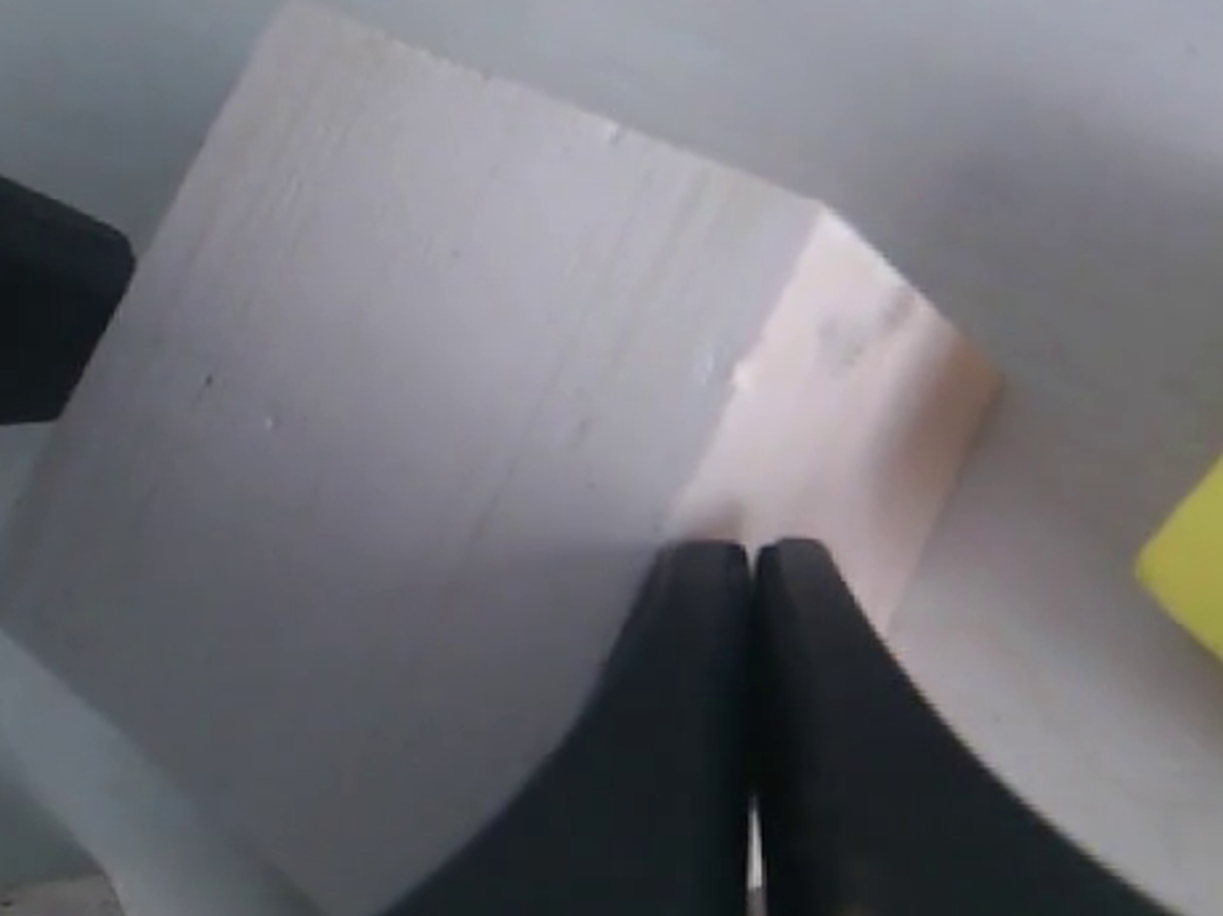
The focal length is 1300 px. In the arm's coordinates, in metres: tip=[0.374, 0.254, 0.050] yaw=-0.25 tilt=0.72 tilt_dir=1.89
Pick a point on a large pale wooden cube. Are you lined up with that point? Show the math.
Large pale wooden cube: pixel (439, 487)
Where the gripper would land, going straight down: (956, 623)
Error right in the picture ~ -0.030 m
Error up in the picture ~ 0.014 m
Picture right, in the arm's axes = (cos(yaw), sin(yaw)) = (cos(-0.25), sin(-0.25)) = (0.969, -0.247)
Picture up, in the arm's axes = (-sin(yaw), cos(yaw)) = (0.247, 0.969)
Move = error right * picture right + error up * picture up = -0.030 * (0.969, -0.247) + 0.014 * (0.247, 0.969) = (-0.026, 0.021) m
New position = tip + move = (0.374, 0.254) + (-0.026, 0.021) = (0.348, 0.275) m
Distance to move = sqrt((-0.026)**2 + 0.021**2) = 0.033 m
Lined up (within 0.02 m)? 0.033 >= 0.02, so no
